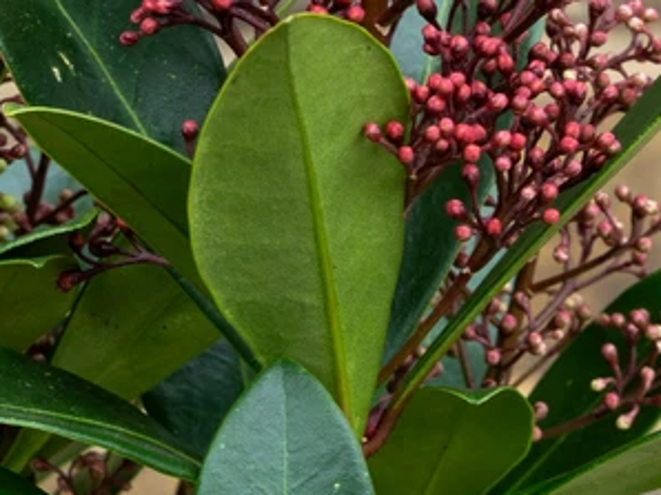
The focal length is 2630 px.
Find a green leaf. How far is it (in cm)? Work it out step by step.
Location: (307, 203)
Opposite edges: (298, 16), (356, 425)
Span in pixels = √((356 - 298)² + (425 - 16)²) = 413 px
Actual span ≈ 8.0 cm
Depth = focal length · actual span / span in pixels = 2630 · 8.0 / 413 = 50.9 cm
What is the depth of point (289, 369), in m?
0.518
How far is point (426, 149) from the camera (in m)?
0.515
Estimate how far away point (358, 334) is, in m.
0.524
